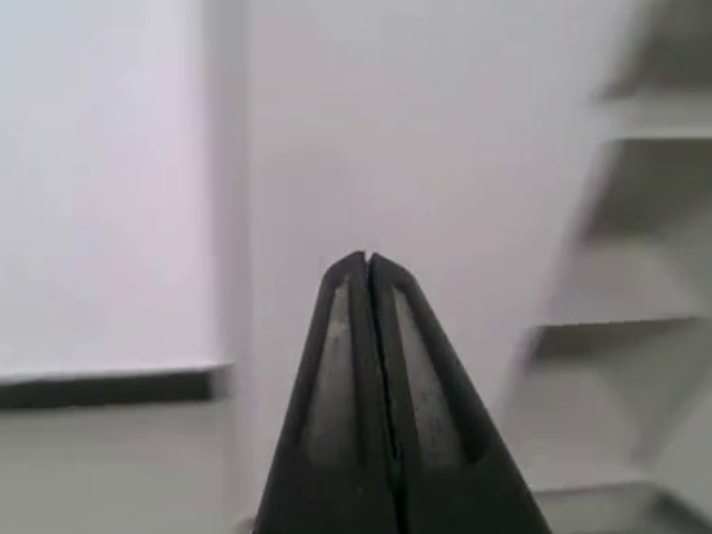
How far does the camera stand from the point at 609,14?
335 millimetres

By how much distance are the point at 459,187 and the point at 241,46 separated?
14.6cm

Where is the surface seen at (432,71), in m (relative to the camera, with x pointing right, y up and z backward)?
(0.038, 0.098, -0.321)

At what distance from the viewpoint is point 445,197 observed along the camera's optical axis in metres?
0.36

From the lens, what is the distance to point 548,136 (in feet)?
1.19

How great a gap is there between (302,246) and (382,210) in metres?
0.05

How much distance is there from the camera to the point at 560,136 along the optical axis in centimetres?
36.3

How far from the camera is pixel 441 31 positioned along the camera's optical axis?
1.025 feet

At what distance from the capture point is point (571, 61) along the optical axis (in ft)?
1.12

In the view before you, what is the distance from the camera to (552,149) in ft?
1.20

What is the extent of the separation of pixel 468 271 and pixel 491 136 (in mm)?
91

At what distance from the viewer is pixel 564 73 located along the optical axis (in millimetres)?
344

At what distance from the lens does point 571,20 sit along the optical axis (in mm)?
331

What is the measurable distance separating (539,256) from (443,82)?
142 millimetres

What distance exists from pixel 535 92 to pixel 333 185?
119mm

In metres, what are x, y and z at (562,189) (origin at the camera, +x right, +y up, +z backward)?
(0.123, 0.046, -0.384)

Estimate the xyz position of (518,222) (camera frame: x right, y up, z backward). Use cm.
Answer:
(9.8, 2.7, -38.9)
